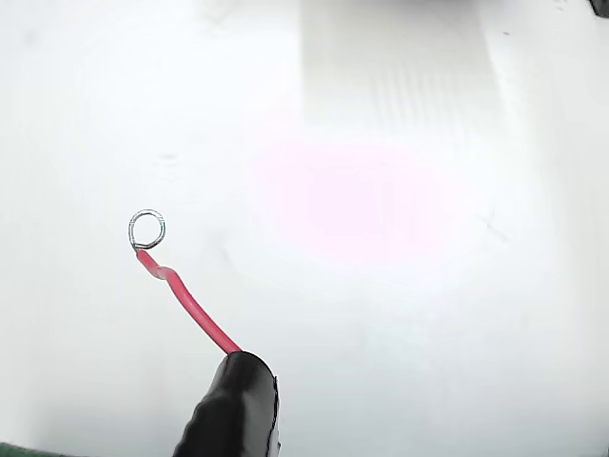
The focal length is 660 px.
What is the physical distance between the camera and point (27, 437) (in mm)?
213

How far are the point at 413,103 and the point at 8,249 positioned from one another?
18.9cm

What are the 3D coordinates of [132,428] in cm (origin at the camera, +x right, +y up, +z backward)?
(-6.8, -7.2, -21.9)

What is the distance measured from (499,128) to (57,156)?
0.647 feet

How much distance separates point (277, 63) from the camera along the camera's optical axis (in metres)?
0.29

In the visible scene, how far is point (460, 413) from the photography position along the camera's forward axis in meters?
0.23

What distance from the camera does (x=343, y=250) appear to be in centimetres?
25.4

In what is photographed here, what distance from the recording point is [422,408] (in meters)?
0.23

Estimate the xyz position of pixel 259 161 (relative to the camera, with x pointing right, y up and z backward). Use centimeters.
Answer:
(-2.6, 2.8, -26.9)

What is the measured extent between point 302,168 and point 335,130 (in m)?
0.02

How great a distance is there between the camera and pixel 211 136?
0.895 feet

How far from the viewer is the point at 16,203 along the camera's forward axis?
25.5 centimetres

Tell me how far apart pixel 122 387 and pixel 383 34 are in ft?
0.65

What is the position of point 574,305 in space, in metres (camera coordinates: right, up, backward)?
(0.103, -0.031, -0.248)

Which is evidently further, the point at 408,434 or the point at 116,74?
the point at 116,74

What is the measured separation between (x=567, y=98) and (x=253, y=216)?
6.41 inches

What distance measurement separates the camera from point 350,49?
297 mm

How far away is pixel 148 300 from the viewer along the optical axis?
0.24 m

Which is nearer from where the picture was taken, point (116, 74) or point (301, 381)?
point (301, 381)

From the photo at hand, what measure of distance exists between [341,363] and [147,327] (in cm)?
7.3

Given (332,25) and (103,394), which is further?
(332,25)
